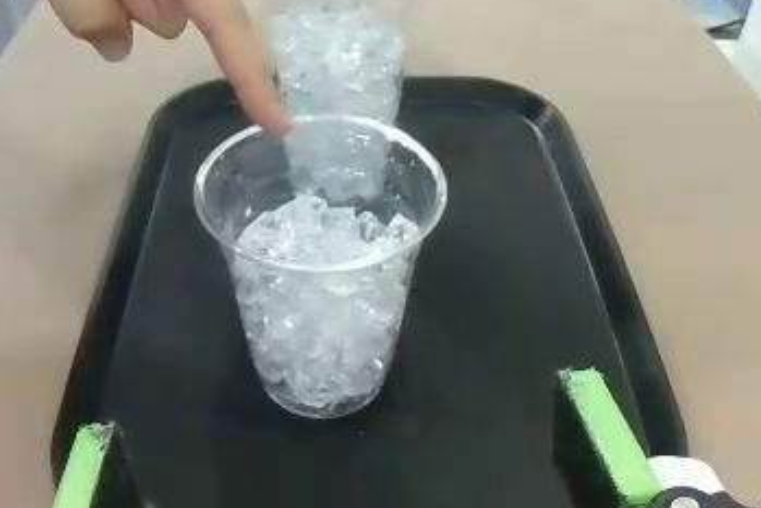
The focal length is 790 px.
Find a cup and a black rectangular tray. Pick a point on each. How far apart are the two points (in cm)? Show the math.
Cup: pixel (293, 267), depth ≈ 26.0 cm
Black rectangular tray: pixel (432, 480), depth ≈ 30.5 cm
Offset across the image ≈ 11.0 cm
Depth offset = 30.5 - 26.0 = 4.5 cm
Straight-line distance = √(offset across the image² + depth offset²) = √(11.0² + 4.5²) = 11.9 cm
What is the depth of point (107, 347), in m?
0.36
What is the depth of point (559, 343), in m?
0.36
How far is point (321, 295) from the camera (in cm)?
27.0
